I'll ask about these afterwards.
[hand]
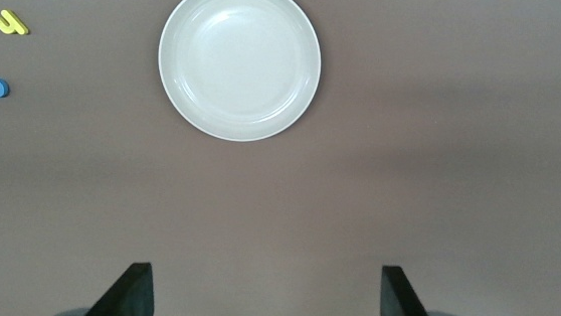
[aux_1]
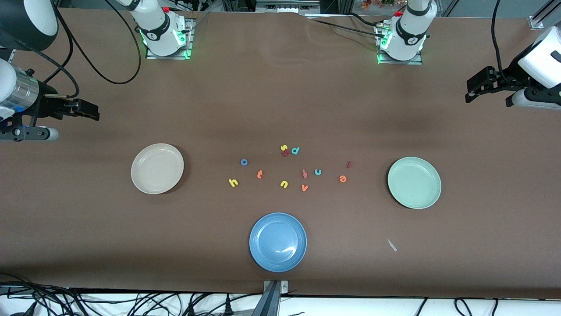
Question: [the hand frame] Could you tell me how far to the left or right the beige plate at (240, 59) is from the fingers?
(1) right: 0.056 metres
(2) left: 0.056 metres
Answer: (2) left: 0.056 metres

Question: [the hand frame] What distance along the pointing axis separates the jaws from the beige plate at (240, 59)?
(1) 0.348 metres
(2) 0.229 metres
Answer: (1) 0.348 metres

